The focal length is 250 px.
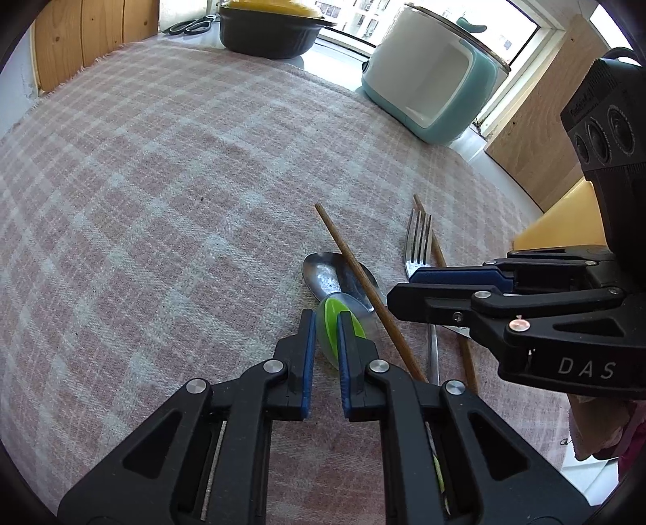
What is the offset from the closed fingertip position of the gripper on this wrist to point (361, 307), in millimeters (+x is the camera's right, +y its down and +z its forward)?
(21, -6, 4)

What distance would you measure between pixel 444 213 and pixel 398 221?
0.062 meters

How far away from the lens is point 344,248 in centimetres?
14.4

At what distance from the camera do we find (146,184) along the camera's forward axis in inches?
5.13

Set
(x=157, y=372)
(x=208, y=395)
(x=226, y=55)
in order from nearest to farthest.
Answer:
1. (x=208, y=395)
2. (x=157, y=372)
3. (x=226, y=55)

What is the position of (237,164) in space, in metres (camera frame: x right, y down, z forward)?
(-0.061, -0.064, 0.159)

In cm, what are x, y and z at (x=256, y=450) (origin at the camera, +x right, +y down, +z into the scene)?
(-1.6, 4.6, 4.4)

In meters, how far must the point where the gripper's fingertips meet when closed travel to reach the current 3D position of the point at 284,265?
0.037

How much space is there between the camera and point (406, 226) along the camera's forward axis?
0.603 feet

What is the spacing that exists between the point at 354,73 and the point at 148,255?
0.381m

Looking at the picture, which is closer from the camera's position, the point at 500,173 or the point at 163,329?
the point at 163,329

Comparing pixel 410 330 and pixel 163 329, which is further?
pixel 410 330

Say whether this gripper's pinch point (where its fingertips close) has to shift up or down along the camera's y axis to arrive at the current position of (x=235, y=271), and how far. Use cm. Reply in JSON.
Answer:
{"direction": "up", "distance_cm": 2.6}

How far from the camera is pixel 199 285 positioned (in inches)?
4.63

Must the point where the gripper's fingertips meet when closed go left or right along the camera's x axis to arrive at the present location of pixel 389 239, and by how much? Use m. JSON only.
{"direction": "right", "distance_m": 0.047}

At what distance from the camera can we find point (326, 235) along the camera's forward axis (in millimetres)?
156

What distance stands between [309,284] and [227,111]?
0.172 meters

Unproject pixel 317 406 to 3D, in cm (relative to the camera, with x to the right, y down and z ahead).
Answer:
(-0.3, 7.6, 10.8)

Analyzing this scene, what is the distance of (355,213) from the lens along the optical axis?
0.171 metres

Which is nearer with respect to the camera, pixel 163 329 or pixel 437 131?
pixel 163 329

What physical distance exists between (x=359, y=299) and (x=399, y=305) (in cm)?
2.7

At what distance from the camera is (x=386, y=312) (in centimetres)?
13.3

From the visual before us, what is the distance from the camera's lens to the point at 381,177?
0.201 m

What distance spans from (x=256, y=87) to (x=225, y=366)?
0.845 feet

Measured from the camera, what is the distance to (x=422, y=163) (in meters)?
0.237

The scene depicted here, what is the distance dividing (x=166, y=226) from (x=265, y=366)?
102mm

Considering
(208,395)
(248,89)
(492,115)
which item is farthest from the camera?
(492,115)
